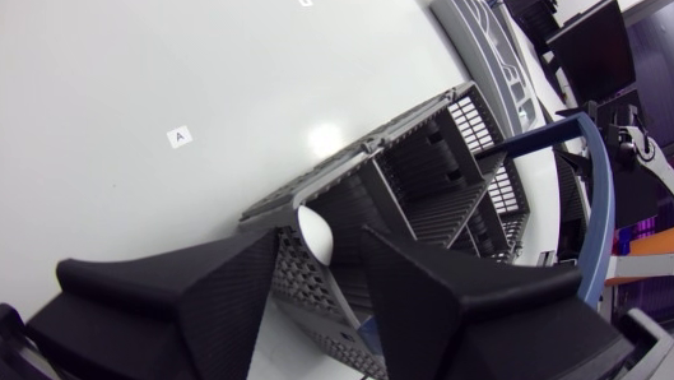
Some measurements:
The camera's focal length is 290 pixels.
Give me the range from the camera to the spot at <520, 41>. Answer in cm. 92.7 centimetres
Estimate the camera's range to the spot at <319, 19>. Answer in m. 0.308 metres
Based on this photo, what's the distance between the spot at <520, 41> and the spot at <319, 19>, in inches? 43.2 inches
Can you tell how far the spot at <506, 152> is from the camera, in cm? 23.5 centimetres
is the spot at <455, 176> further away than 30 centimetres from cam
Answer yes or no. No
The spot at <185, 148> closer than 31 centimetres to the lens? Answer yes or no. Yes
